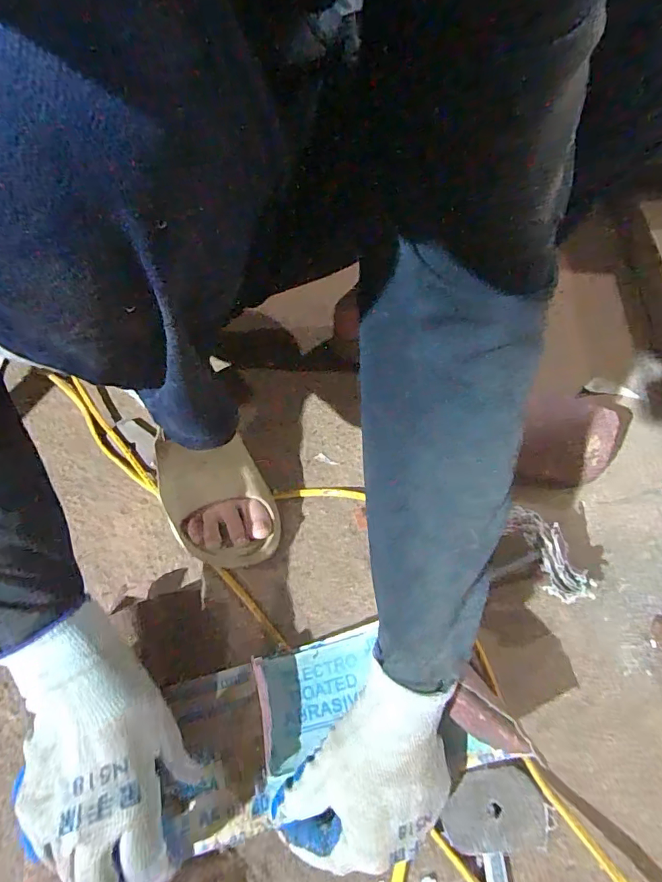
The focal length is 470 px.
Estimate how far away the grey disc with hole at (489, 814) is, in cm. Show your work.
Edge pixels: (440, 821), (551, 821)
Actual size ≈ 7.5 cm
Size in the image = 551 − 440 = 111 px
Distance = focal length × actual size ÷ size in the image = 470 × 7.5 ÷ 111 = 31.8 cm
